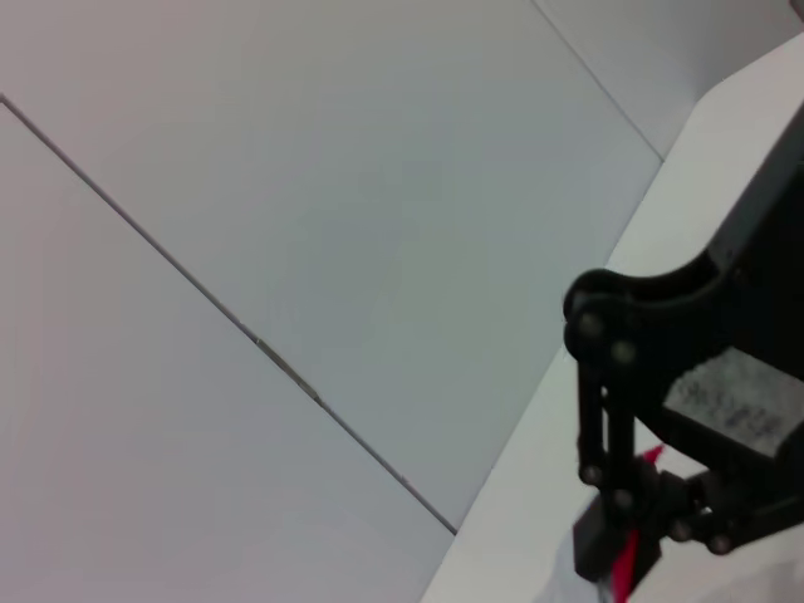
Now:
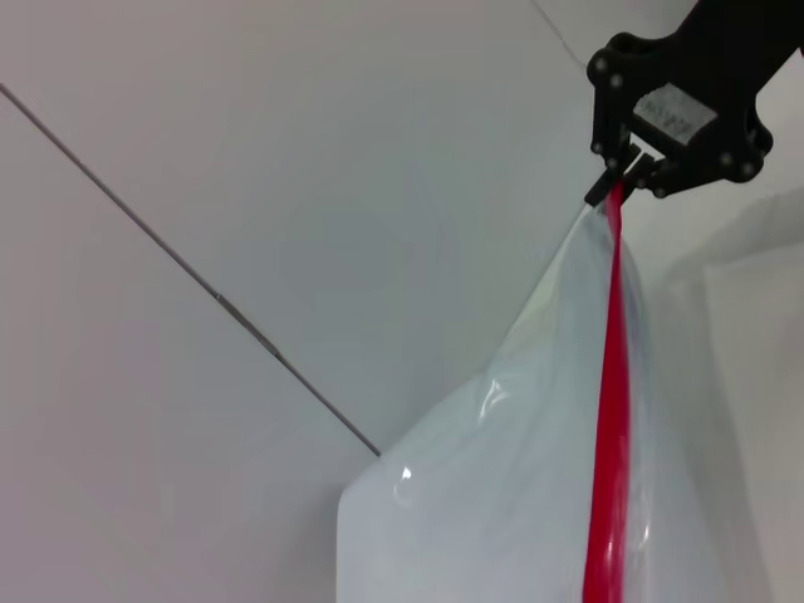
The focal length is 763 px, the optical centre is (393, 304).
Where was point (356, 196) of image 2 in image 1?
[389, 244]
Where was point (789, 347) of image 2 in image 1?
out of view
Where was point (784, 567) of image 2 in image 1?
out of view
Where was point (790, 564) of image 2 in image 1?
out of view
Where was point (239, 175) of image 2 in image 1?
[273, 226]
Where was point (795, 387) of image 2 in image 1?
out of view
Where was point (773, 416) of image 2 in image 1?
out of view
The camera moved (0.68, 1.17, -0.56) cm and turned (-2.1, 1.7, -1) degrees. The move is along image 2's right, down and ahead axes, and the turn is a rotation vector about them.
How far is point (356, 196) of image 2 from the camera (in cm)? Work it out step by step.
Match in image 1: (389, 244)
Lens distortion: small
Corrected for the turn = (389, 244) rotated by (2.1, -1.7, 1) degrees = (368, 215)
Parallax in y = 215 - 196 = 19 px
Pixels from centre = 215 - 304 = -89 px
Depth = (focal length · move down - pixels from centre · move ahead) / parallax = (763 · 1.17 - (-89) · (-0.56)) / 19 = (892.71 - 49.84) / 19 = 842.87 / 19 = 44.4 cm
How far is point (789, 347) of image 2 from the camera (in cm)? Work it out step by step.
Match in image 1: out of view, so can't triangulate
Estimated depth ≈ 37.5 cm
